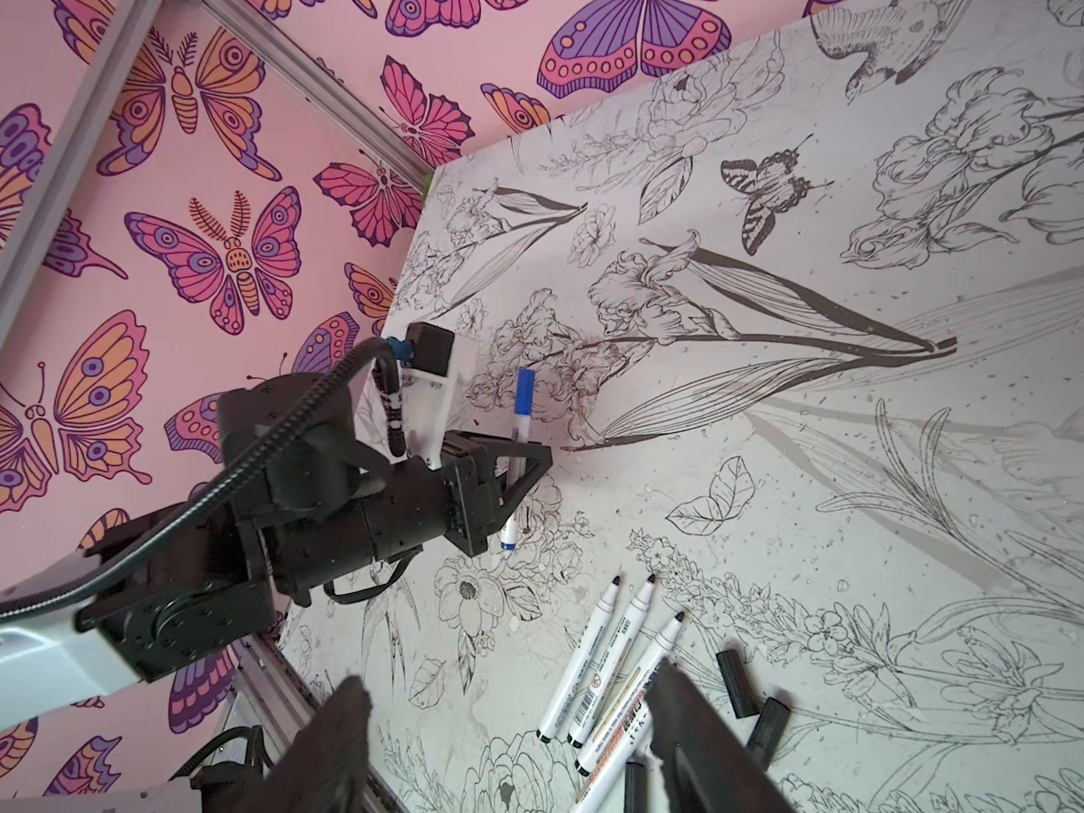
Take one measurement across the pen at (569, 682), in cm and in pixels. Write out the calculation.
Actual span ≈ 12.6 cm
Endpoints: (542, 741), (619, 579)
Apparent span = √((619 − 542)² + (741 − 579)²) = 179 px
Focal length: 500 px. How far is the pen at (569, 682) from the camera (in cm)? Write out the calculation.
Depth = focal length × actual span / apparent span = 500 × 12.6 / 179 = 35.2 cm
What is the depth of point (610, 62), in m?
0.532
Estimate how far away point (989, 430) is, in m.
0.262
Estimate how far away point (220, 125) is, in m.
0.641
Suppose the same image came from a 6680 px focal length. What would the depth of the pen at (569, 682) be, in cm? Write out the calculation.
Depth = focal length × actual span / apparent span = 6680 × 12.6 / 179 = 470.2 cm
